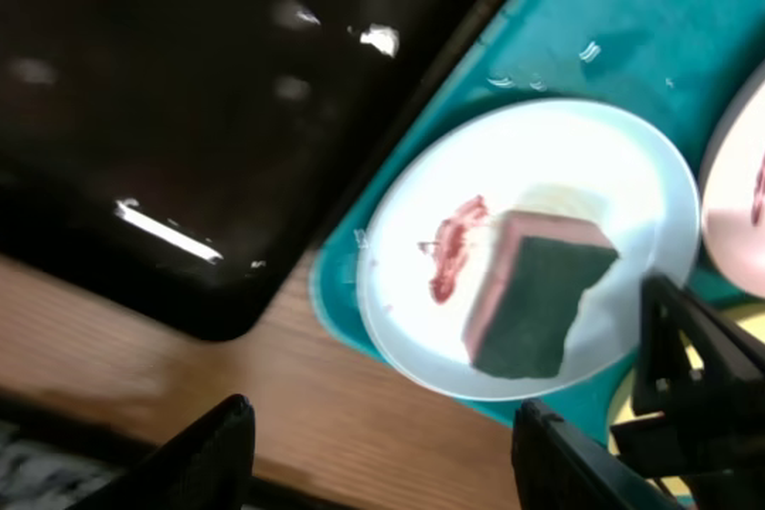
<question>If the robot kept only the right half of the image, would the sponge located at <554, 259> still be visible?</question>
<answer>yes</answer>
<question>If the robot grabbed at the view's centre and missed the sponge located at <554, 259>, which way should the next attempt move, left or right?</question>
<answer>right</answer>
